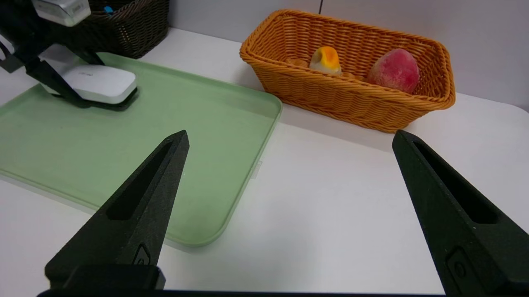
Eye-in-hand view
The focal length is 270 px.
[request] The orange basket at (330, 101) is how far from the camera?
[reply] It's about 39.6 cm away.
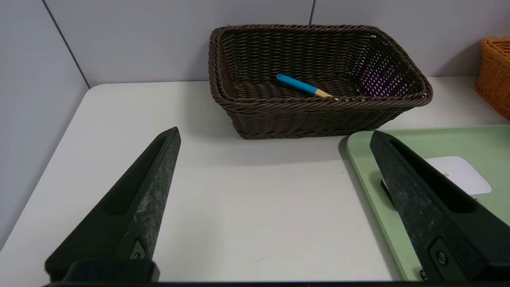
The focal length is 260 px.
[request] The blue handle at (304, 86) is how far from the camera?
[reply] It's about 44.8 cm away.
